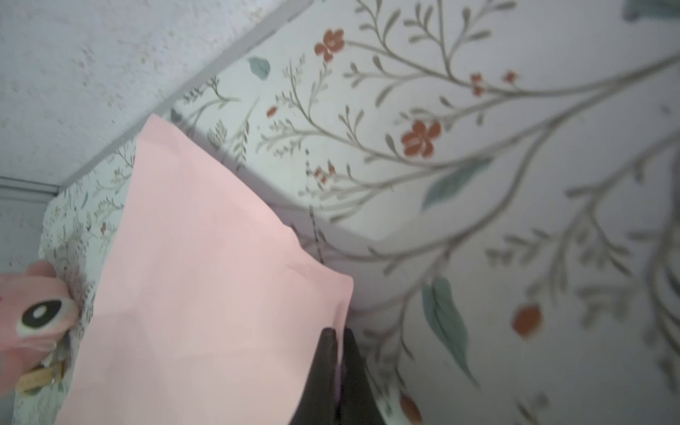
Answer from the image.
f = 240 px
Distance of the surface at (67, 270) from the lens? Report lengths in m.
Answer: 0.315 metres.
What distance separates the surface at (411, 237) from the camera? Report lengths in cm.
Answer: 9.6 centimetres.
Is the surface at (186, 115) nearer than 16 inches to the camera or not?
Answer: Yep.
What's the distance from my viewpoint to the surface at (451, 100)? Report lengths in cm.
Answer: 9.5 centimetres.
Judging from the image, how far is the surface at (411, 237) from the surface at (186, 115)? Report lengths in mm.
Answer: 209 millimetres.
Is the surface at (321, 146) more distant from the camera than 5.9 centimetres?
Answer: Yep.
